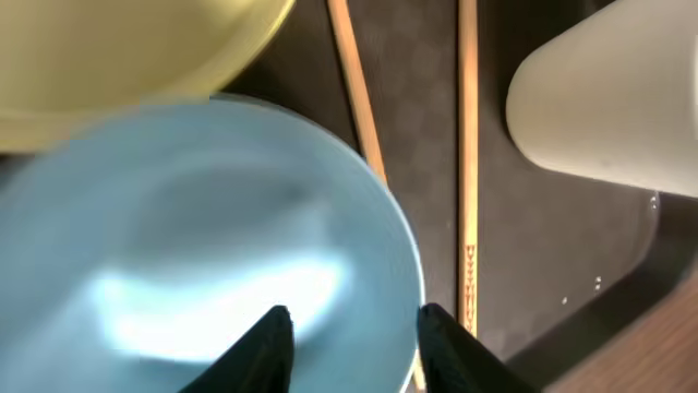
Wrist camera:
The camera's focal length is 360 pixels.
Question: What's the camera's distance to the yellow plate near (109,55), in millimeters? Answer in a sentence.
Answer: The estimated depth of the yellow plate near (109,55) from the camera is 123 mm.

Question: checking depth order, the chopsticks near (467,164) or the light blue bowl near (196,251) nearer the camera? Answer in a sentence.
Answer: Comparing how far the chopsticks near (467,164) and the light blue bowl near (196,251) are from the camera, the nearer is the light blue bowl.

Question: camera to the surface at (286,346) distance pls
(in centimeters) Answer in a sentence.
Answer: Measured from the camera, the surface at (286,346) is 8.8 cm away.

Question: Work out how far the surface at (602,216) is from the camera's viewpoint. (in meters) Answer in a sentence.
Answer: The distance from the camera to the surface at (602,216) is 0.181 m.

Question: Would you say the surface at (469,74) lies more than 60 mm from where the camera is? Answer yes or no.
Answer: yes

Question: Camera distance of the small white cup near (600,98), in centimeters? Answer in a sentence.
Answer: The depth of the small white cup near (600,98) is 11.1 cm.

